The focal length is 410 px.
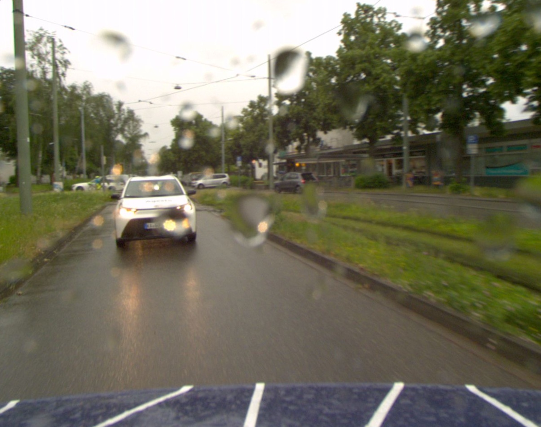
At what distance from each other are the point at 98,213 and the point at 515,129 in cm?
2236

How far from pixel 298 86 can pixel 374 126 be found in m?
12.1

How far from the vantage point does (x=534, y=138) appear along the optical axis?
23280mm

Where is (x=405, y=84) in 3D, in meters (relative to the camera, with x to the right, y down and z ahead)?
(6.78, -6.49, 20.26)

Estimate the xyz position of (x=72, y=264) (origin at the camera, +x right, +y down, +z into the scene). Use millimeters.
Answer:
(-3787, 955, 7879)

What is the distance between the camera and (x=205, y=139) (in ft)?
237

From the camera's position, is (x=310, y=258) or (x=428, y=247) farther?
(x=428, y=247)

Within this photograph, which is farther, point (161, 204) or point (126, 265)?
point (161, 204)

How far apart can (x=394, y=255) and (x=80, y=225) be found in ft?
31.8

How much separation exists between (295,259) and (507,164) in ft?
76.0

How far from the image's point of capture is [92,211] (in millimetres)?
16651

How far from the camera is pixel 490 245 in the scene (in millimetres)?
8093

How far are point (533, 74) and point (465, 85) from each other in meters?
7.68

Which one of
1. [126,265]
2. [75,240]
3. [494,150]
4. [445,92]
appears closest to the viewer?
[126,265]

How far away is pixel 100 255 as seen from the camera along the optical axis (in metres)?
8.70

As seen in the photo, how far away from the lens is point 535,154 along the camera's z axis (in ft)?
92.2

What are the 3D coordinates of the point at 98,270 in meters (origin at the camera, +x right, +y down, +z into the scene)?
(-3.10, 1.00, 7.43)

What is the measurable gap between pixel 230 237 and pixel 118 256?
2.89 meters

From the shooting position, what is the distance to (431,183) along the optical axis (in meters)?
31.9

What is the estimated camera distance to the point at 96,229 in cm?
1264

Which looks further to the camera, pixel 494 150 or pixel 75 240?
pixel 494 150

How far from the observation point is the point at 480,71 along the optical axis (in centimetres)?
1795

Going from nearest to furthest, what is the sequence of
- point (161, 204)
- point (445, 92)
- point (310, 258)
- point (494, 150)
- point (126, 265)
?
point (310, 258) < point (126, 265) < point (161, 204) < point (445, 92) < point (494, 150)
